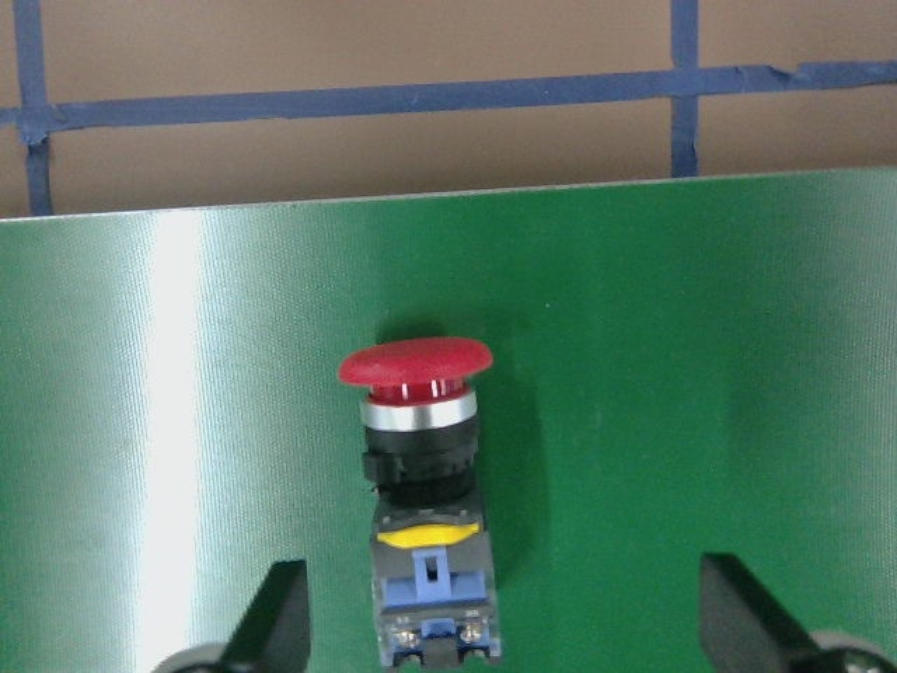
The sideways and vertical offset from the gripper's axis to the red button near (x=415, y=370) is 2.1 centimetres to the left and 4.8 centimetres up.
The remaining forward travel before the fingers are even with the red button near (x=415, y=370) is 0.9 centimetres.
